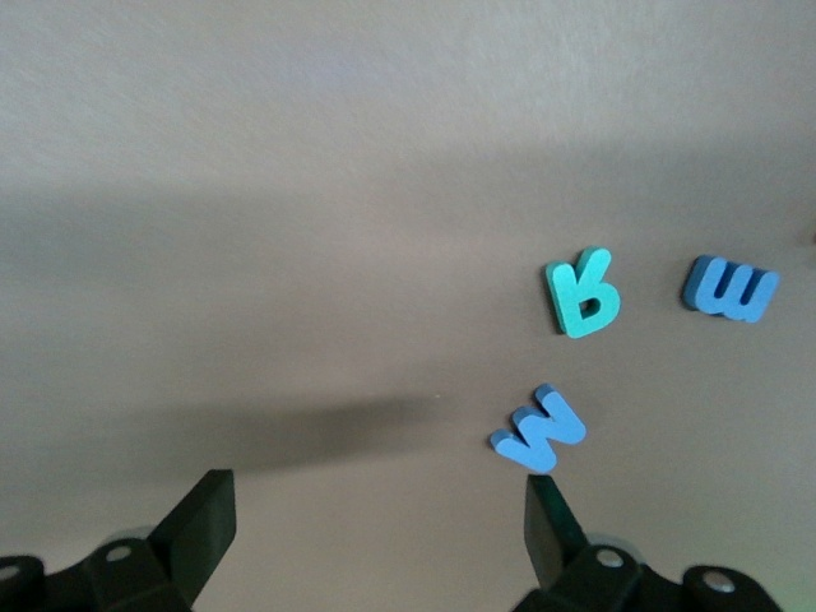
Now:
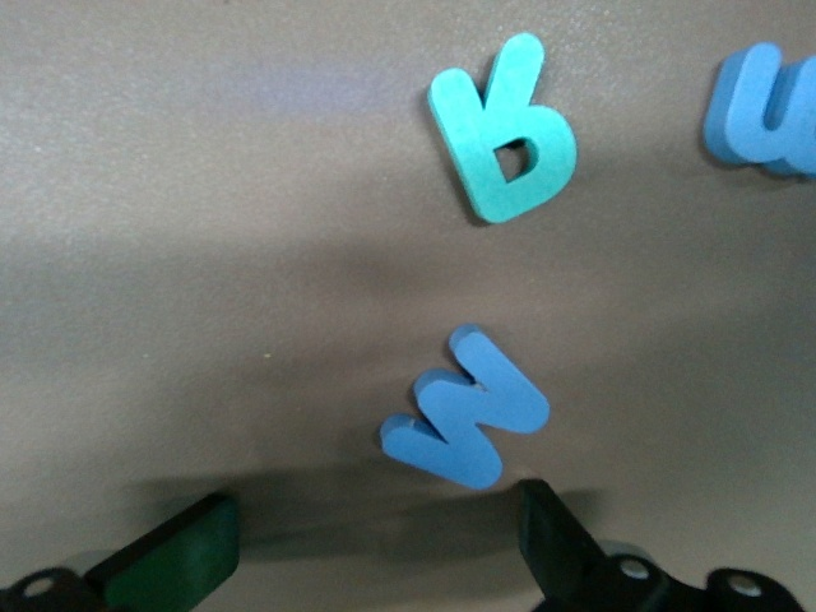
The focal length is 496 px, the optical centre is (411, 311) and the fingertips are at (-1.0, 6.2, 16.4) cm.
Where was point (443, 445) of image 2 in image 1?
[527, 448]
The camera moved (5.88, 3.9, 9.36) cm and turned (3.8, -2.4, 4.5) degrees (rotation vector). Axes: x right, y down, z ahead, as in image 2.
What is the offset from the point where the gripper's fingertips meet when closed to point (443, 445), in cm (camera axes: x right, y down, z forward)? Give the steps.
In image 1: (527, 448)
Lens distortion: small
Corrected for the turn = (527, 448) rotated by (-3.8, 2.4, -4.5) degrees = (564, 475)
Parallax in x = 564 - 443 = 121 px
Pixels from centre = 564 - 411 = 153 px
Depth = (focal length · move right - pixels from centre · move ahead) / parallax = (496 · 5.88 - 153 · 9.36) / 121 = (2916.48 - 1432.08) / 121 = 1484.4 / 121 = 12.3 cm
Right of the camera = (x - centre x) · depth / focal length = (443 - 411) · 12.3 / 496 = 0.8 cm
Down from the camera = (y - centre y) · depth / focal length = (445 - 311) · 12.3 / 496 = 3.3 cm
Offset = (right, down, depth) - fingertips = (0.8, 3.3, 12.3) - (-1.0, 6.2, 16.4) = (1.8, -2.9, -4.1) cm
Between the fingers? no
